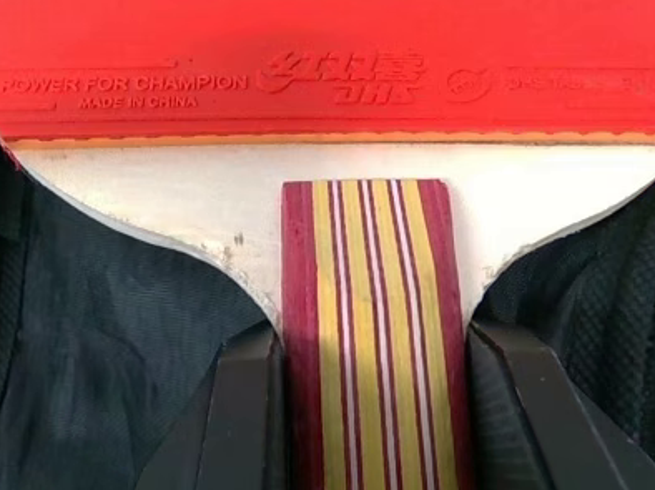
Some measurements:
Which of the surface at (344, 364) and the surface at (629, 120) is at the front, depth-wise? the surface at (344, 364)
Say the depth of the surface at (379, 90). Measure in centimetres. 11.0 centimeters
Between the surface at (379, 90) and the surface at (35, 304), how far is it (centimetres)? 7.7 centimeters
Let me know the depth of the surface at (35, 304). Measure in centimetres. 12.5 centimeters
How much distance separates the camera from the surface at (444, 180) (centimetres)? 10.6 centimeters
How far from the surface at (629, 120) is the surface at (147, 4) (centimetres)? 8.3 centimeters
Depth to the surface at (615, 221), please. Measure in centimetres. 11.0 centimeters
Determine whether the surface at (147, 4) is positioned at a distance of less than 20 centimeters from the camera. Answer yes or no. yes
